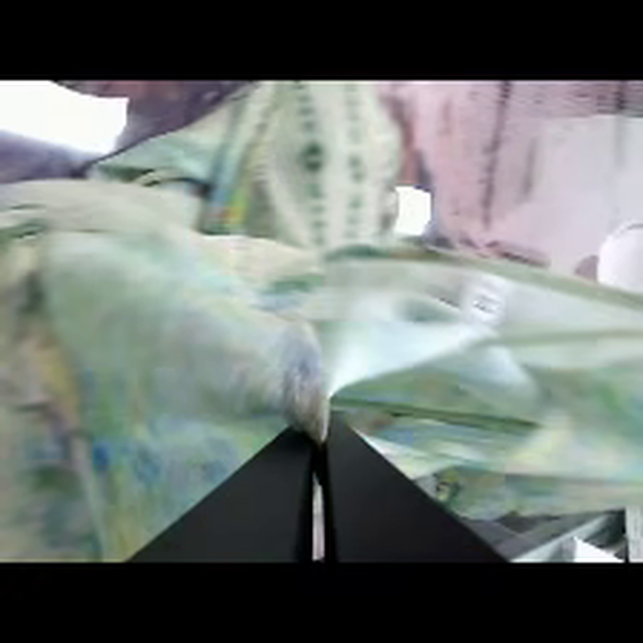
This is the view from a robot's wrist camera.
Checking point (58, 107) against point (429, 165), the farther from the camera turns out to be point (429, 165).
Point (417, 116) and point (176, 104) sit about 21.7 centimeters from each other.
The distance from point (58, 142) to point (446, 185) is 31.8 centimeters.
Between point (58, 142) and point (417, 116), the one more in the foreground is point (58, 142).
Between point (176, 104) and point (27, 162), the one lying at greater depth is point (176, 104).
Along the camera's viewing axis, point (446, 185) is 53.1 centimeters out.
